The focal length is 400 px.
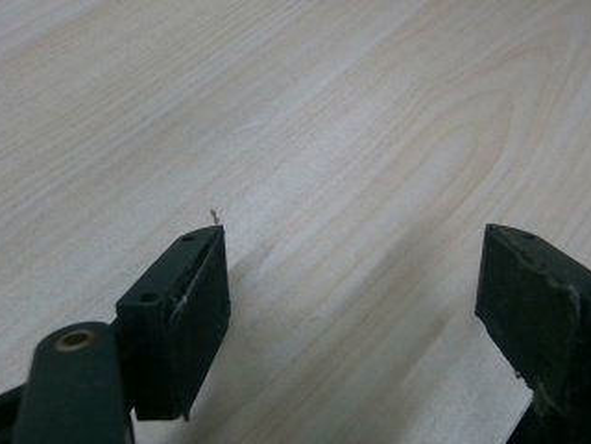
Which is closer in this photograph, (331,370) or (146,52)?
(331,370)

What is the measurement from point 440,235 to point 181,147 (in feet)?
0.282

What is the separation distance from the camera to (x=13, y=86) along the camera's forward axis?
134 millimetres

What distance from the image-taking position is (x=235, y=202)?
12.3 cm

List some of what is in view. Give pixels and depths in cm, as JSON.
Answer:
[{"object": "bench", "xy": [301, 111], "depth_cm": 13.6}]

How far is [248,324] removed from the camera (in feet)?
0.361

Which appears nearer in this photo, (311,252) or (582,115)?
(311,252)

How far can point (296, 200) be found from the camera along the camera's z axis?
0.124 metres

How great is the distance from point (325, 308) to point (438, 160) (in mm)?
63

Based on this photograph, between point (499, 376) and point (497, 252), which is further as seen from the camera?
point (499, 376)

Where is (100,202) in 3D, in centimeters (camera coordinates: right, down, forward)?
(-5.7, -0.6, 12.1)

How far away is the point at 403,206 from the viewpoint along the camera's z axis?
126 mm

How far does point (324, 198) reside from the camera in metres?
0.125

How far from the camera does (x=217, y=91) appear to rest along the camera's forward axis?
13.8cm

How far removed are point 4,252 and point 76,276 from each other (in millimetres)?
21

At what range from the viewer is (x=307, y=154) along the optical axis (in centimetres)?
13.1

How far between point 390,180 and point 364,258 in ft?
0.092

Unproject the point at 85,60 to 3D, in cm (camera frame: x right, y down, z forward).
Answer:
(-7.0, -5.4, 13.9)
